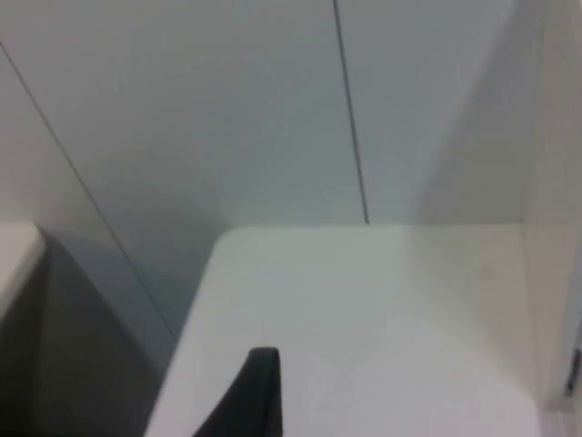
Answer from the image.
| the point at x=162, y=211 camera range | 81 cm. |
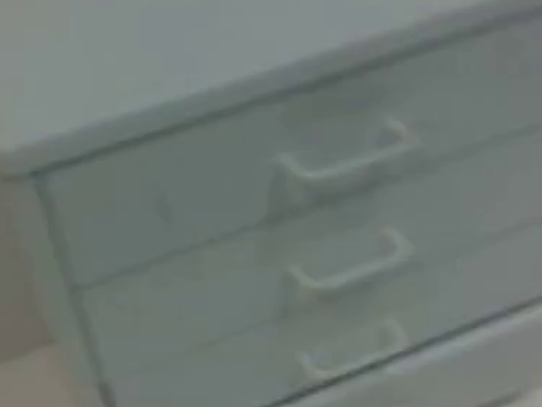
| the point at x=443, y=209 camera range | 55 cm. |
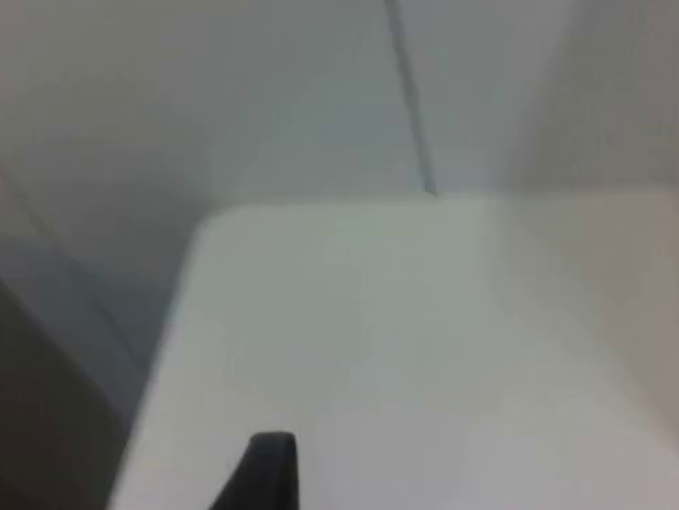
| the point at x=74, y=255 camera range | 89 cm. |
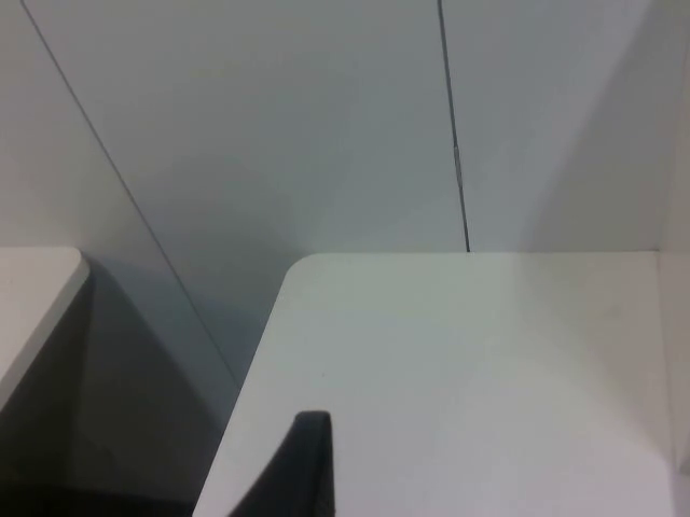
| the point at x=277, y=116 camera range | 67 cm. |
